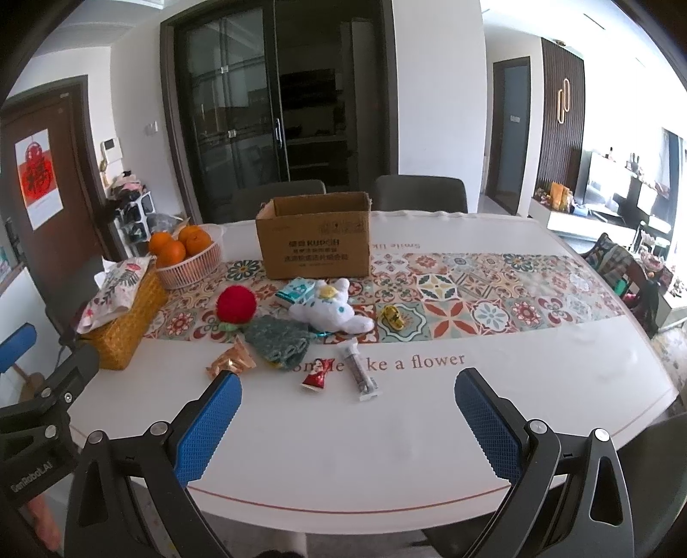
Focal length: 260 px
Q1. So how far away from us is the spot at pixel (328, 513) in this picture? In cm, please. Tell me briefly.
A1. The camera sees the spot at pixel (328, 513) at a depth of 22.7 centimetres.

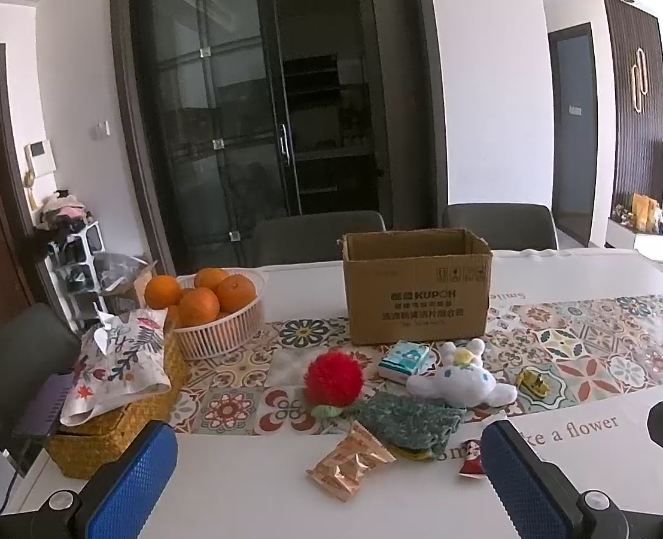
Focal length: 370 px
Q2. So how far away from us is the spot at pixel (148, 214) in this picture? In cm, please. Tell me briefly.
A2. The camera sees the spot at pixel (148, 214) at a depth of 177.6 centimetres.

